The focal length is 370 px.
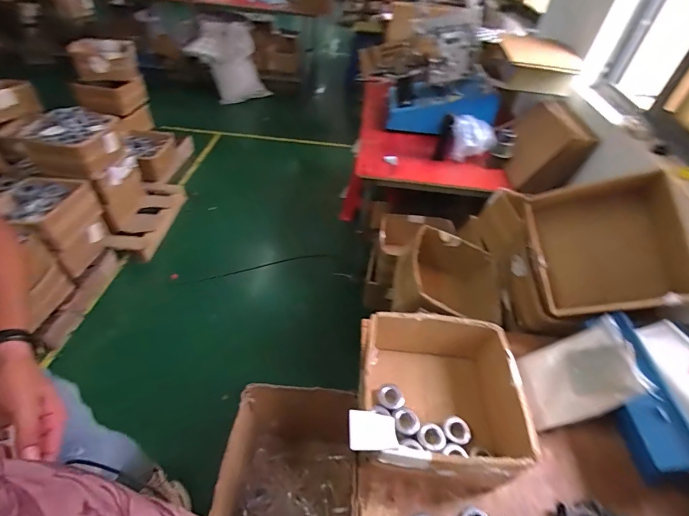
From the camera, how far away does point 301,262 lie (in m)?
2.121

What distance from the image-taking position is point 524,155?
160.1cm

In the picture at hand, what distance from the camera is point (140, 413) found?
144.5 cm

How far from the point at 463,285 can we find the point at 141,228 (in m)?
1.772

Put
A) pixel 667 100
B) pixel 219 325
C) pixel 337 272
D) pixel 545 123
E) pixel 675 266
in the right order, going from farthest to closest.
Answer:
pixel 337 272, pixel 219 325, pixel 545 123, pixel 667 100, pixel 675 266

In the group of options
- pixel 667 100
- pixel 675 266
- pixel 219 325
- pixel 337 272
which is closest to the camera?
pixel 675 266

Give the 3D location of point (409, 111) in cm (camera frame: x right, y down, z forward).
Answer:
(33.1, -75.1, 188.6)

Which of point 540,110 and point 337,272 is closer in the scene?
point 540,110

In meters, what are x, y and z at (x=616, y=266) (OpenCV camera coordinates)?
(0.733, 0.022, 0.995)

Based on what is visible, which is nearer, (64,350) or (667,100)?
(667,100)

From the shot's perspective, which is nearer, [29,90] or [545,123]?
[545,123]

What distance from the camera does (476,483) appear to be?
0.797 metres

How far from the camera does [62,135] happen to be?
166.4cm

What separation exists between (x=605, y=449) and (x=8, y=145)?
3.079 meters

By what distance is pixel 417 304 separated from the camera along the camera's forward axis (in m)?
1.127

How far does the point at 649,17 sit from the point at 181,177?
8.189ft

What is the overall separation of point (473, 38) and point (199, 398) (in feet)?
6.539

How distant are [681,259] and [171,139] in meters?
2.724

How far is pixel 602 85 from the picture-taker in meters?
1.574

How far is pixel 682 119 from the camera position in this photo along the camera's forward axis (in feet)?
3.910

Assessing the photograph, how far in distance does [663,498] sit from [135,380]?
1.755 meters

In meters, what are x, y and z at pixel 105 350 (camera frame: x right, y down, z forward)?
(-1.060, 0.412, 1.635)

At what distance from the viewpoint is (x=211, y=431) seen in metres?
1.473
